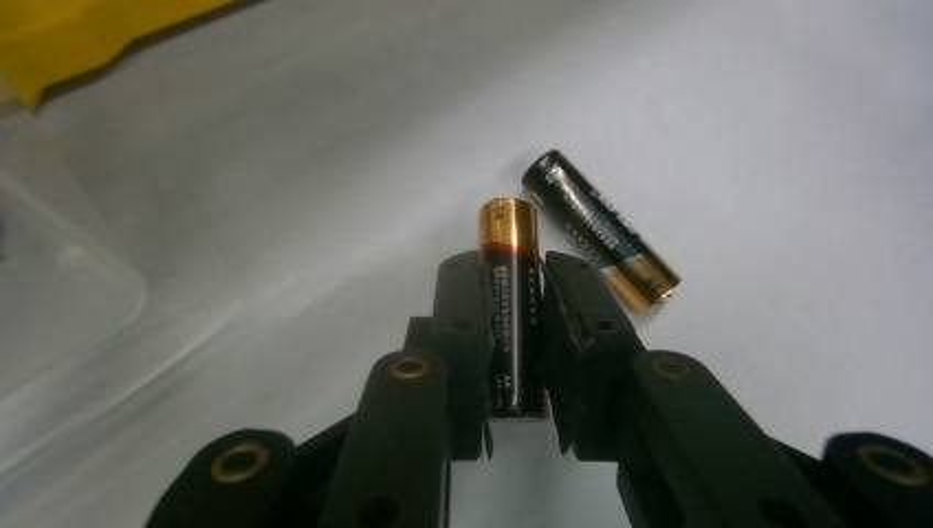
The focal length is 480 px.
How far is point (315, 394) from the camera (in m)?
0.11
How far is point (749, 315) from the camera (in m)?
0.14
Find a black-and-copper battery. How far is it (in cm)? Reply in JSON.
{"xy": [643, 280], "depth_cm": 12.4}
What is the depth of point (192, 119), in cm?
13.0
